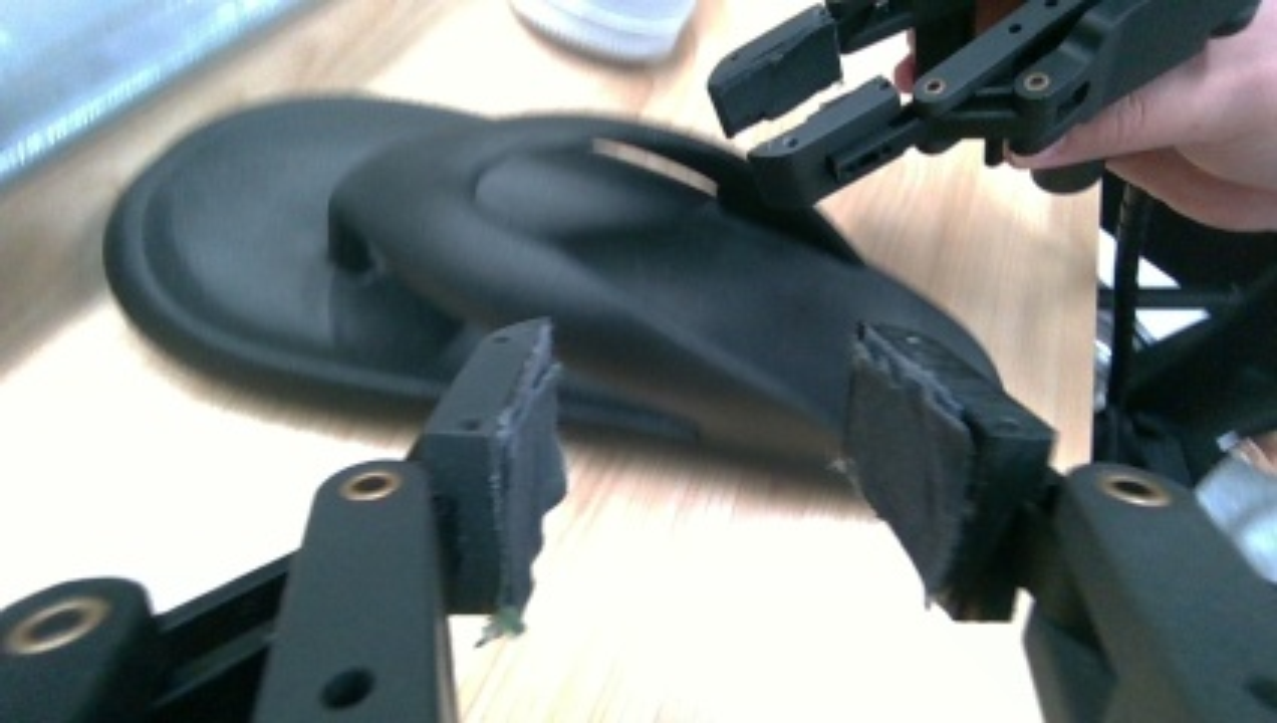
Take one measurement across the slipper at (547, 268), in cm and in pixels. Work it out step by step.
True span: about 26.2 cm
Edges: (116, 210), (954, 323)
Apparent span = sqrt((954 - 116)^2 + (323 - 210)^2) = 846 px
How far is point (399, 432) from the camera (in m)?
0.18
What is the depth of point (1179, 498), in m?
0.07
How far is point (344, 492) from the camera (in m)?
0.07
